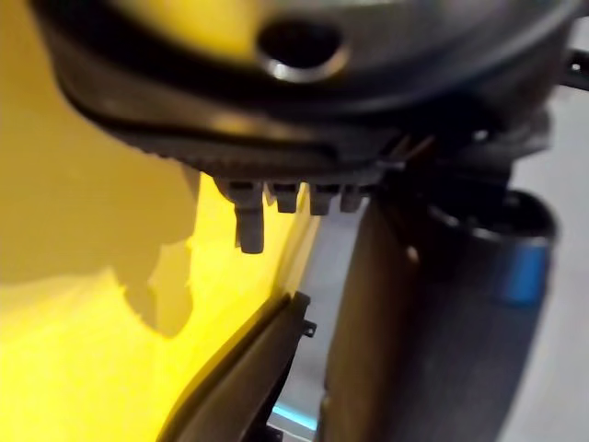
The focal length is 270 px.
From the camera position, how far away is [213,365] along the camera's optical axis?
192 millimetres

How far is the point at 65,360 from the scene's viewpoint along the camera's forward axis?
0.082m

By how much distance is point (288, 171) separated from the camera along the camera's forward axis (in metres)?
0.060

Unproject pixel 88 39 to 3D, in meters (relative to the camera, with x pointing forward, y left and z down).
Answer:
(0.037, 0.030, -0.027)

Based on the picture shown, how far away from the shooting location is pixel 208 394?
0.180 metres

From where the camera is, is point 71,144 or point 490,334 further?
point 71,144

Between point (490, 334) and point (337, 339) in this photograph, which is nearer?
point (490, 334)

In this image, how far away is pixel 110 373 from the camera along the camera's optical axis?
0.102 metres

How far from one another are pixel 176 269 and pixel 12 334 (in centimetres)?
5.8

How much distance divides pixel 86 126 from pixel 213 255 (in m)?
0.089

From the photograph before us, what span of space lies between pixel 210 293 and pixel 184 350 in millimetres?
32

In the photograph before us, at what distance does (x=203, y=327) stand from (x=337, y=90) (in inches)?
6.20

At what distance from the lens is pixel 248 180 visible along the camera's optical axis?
0.234ft

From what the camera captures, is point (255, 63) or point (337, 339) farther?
point (337, 339)

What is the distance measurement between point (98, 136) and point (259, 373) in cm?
20.5

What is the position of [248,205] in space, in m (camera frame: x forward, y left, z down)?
(0.109, 0.023, -0.012)

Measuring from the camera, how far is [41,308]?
7.0cm

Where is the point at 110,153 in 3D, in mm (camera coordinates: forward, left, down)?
(74, 53, -22)

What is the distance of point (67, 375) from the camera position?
3.31 inches

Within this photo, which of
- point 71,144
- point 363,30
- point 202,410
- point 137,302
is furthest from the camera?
point 202,410

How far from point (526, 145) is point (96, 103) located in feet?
0.250

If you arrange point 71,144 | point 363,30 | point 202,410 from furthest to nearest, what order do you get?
point 202,410
point 71,144
point 363,30

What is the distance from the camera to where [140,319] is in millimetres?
108
